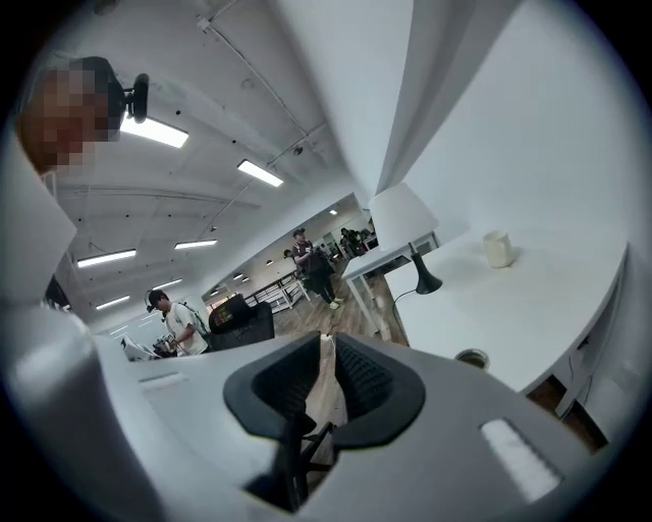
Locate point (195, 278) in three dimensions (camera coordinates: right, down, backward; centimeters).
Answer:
(-481.4, 78.3, -451.2)

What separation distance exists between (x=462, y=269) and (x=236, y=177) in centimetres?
390.8

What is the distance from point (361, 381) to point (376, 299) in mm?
2431

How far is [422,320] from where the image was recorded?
36.0 centimetres

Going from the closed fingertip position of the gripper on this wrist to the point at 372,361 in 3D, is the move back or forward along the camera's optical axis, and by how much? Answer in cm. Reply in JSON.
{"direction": "back", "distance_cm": 4.1}

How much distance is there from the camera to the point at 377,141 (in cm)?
95.2

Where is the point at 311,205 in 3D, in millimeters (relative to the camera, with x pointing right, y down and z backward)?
(-478, -1440, -4142)

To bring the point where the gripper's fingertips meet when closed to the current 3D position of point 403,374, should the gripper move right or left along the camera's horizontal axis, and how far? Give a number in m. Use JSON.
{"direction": "right", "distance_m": 0.038}

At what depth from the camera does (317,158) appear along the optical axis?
3.398m

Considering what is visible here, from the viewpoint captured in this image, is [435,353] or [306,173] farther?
[306,173]

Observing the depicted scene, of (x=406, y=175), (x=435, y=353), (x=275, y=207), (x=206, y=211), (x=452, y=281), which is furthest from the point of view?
(x=275, y=207)

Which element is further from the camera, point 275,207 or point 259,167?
point 275,207

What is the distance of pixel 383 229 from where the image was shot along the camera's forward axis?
46.3 cm

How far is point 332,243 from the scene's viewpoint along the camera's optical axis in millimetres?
5054

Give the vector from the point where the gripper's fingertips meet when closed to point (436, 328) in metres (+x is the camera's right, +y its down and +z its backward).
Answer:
(0.264, 0.117, -0.196)

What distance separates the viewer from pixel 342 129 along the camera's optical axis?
166.3 cm

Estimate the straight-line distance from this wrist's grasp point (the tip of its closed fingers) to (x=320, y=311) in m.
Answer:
3.211

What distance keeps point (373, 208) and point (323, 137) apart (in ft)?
10.026

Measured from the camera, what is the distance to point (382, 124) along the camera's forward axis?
2.385 feet

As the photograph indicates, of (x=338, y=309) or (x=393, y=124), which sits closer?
(x=393, y=124)

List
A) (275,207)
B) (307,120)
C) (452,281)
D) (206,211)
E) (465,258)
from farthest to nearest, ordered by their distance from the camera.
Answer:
(275,207), (206,211), (307,120), (465,258), (452,281)

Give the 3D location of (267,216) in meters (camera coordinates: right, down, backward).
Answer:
(-1.859, -1.237, -4.433)

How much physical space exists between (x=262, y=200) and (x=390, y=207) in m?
4.712

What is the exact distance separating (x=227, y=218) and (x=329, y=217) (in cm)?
327.7

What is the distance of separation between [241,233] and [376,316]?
463.3cm

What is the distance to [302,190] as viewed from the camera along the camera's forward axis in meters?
4.122

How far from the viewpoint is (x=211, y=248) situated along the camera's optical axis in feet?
15.428
